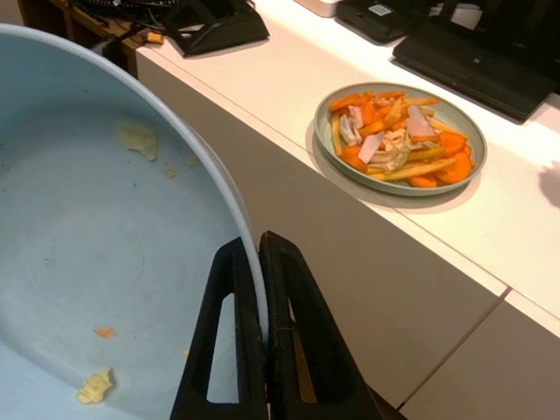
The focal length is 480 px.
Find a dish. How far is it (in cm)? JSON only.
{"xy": [436, 157], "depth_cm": 52.0}
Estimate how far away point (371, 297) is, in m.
0.604
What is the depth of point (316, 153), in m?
0.574
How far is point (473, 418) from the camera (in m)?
0.587
